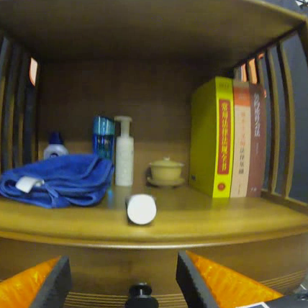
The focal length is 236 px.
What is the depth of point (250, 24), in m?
0.312
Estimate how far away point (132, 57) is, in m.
0.560
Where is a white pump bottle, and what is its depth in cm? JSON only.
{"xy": [124, 151], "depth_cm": 57.3}
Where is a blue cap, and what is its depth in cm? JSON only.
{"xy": [55, 138], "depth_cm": 58.6}
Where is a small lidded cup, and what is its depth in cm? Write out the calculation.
Position in the image: (165, 171)
Edges: (147, 172), (183, 172)
Size in the image = 183 - 147 = 36 px
Actual size: about 8.6 cm
Depth = focal length * actual size / size in the image = 236 * 8.6 / 36 = 56.4 cm
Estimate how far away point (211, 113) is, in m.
0.460
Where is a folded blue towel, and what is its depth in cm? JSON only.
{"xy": [57, 180], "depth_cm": 37.8}
